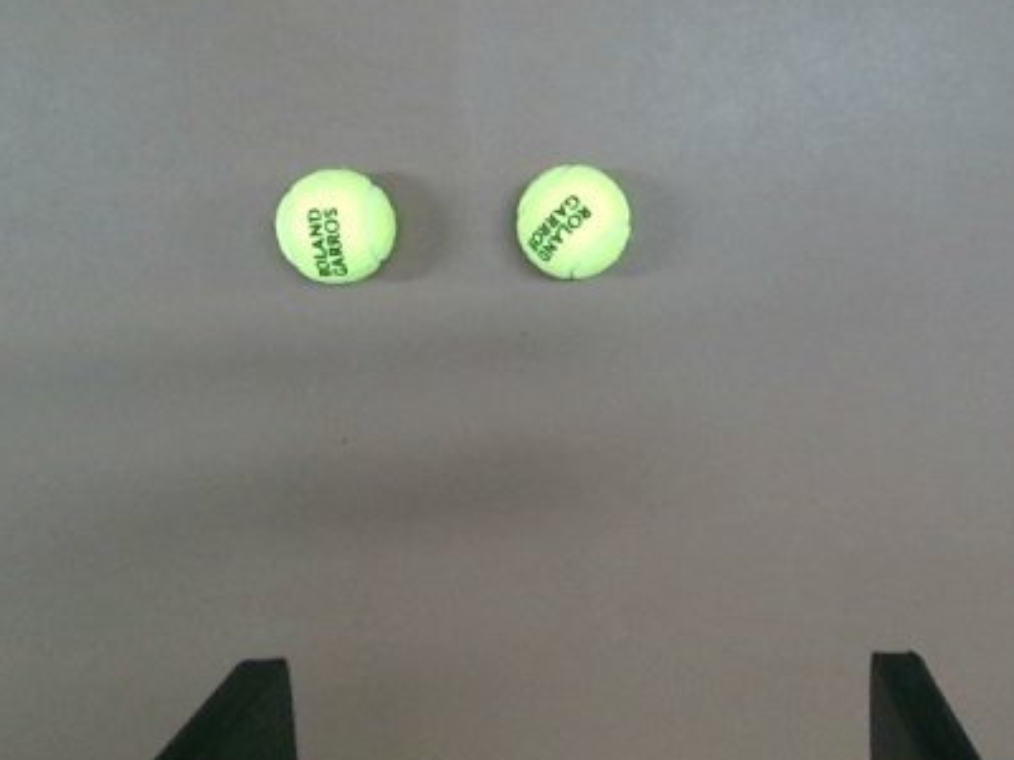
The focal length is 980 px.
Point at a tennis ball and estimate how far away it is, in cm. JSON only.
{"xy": [571, 209], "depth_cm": 56.5}
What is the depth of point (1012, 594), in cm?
67.0
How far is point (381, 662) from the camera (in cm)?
67.1
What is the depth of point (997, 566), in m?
0.666
